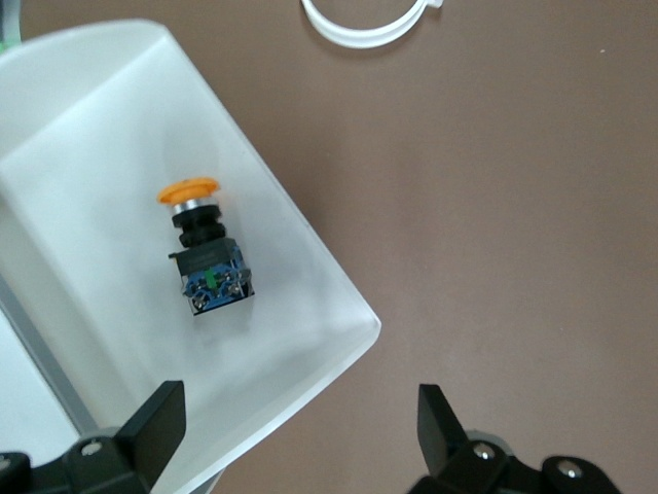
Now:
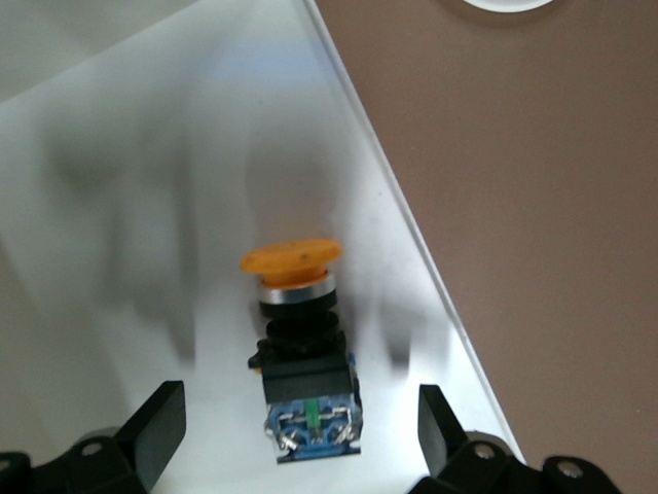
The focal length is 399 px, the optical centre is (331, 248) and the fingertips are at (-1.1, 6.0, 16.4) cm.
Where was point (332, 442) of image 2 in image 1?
[225, 295]
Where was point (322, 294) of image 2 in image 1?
[208, 204]
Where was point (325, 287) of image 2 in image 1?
[209, 200]
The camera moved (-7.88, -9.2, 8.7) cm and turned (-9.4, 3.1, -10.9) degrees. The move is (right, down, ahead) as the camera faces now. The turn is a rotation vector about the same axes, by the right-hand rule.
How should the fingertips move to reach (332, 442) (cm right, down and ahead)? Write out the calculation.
In image 1: (225, 295)
Lens distortion: small
With the camera's turn undone = (225, 295) rotated by (9.4, -3.1, 10.9) degrees = (201, 207)
Disparity in y = 207 - 442 = -235 px
Pixels from centre = 207 - 248 = -41 px
Depth = (focal length · move down - pixels from centre · move ahead) / disparity = (399 · (-9.2) - (-41) · 8.7) / (-235) = (-3670.8 - (-356.7)) / (-235) = -3314.1 / (-235) = 14.1 cm
Right of the camera = (x - centre x) · depth / focal length = (332 - 331) · 14.1 / 399 = 0.0 cm
Down from the camera = (y - centre y) · depth / focal length = (442 - 248) · 14.1 / 399 = 6.9 cm
Offset = (right, down, depth) - fingertips = (0.0, 6.9, 14.1) - (-1.1, 6.0, 16.4) = (1.1, 0.9, -2.3) cm
Would the fingertips close on that exact spot? yes
